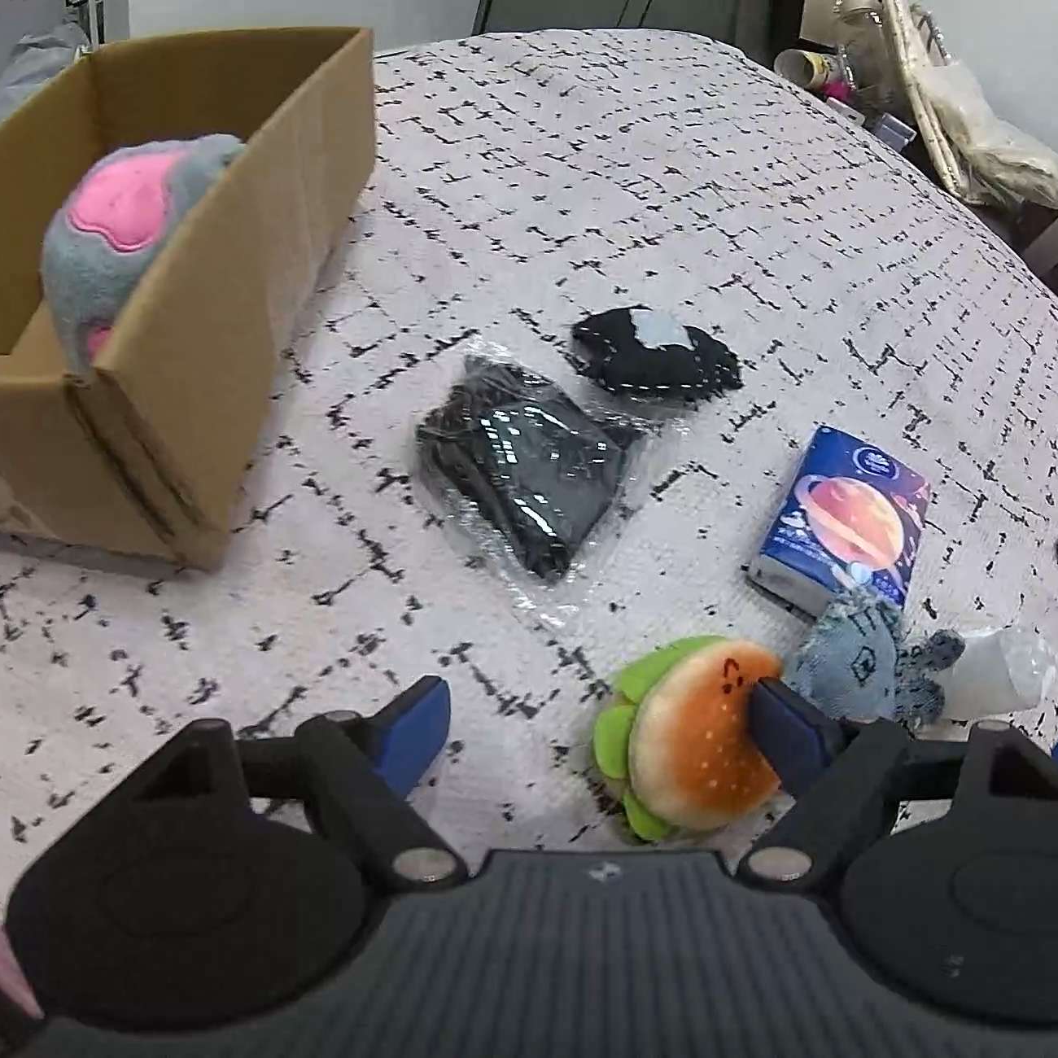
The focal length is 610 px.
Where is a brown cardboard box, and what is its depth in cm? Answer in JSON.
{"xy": [131, 456], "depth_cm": 9.7}
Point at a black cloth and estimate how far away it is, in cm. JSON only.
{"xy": [543, 472], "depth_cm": 17.6}
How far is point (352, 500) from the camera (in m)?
0.178
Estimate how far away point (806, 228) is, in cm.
32.6
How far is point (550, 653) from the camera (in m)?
0.168
